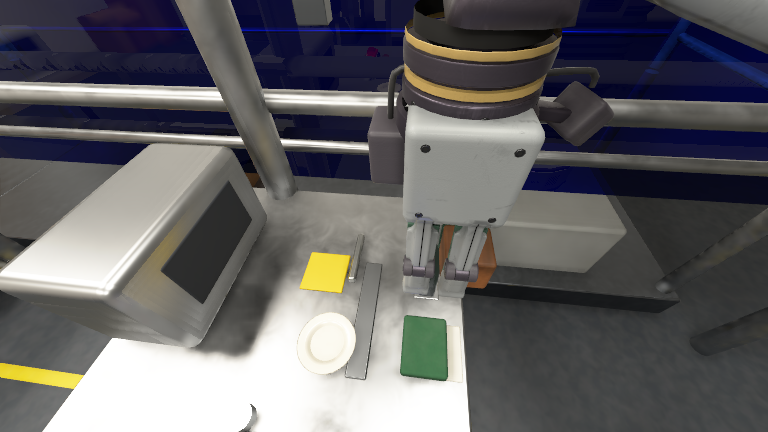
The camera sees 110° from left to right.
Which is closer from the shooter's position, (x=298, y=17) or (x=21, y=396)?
(x=298, y=17)

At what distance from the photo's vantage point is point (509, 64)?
0.10 m

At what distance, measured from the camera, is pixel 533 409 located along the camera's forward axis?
1047 mm

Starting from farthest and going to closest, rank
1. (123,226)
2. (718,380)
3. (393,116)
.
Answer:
1. (718,380)
2. (123,226)
3. (393,116)

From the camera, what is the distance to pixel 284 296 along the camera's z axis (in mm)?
548

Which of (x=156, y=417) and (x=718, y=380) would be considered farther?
(x=718, y=380)

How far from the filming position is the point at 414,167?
122 millimetres

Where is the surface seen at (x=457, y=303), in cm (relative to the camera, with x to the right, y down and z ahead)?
(14.3, 17.1, 52.9)

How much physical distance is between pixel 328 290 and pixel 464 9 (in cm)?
52.9

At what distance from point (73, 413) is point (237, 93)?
0.59 meters

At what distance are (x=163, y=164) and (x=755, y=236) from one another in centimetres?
167.0

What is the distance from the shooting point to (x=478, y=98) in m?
0.10

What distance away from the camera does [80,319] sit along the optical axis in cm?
40.9

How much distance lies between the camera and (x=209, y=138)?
77.0 cm

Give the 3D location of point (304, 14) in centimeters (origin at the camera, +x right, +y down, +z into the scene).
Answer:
(-14.6, -37.1, 50.0)

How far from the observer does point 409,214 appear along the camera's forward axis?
0.15 metres

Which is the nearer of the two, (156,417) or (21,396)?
(156,417)

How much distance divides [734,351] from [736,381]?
140 millimetres

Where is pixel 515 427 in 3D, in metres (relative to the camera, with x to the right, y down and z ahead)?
(0.490, 0.789, 1.012)

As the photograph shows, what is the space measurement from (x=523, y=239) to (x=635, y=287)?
1.928 feet

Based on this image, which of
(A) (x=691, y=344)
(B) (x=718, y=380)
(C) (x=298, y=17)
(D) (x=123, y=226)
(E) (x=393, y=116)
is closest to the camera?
(E) (x=393, y=116)

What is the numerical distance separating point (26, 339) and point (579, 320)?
8.488 ft

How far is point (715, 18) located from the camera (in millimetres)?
81
